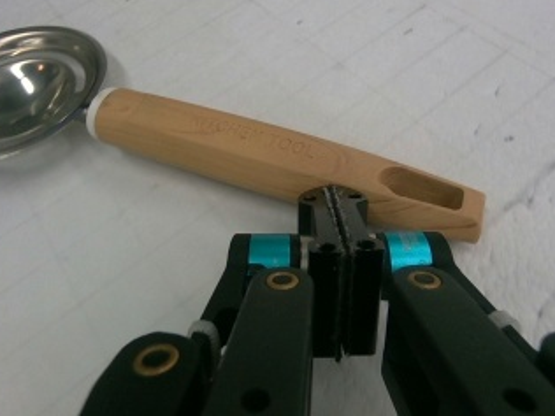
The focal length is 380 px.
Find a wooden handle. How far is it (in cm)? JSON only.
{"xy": [245, 151], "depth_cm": 11.3}
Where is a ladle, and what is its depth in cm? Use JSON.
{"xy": [6, 90], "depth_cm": 14.9}
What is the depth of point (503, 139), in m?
0.122
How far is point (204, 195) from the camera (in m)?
0.123
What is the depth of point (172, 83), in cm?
15.0
